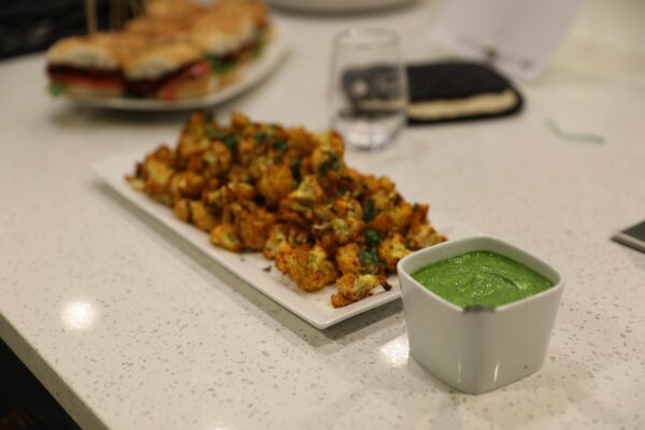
grip width for the clear water glass at column 367, row 87	0.070 m
the clear water glass at column 367, row 87 len	0.108 m
breadth of the white square bowl at column 478, row 330	0.091 m
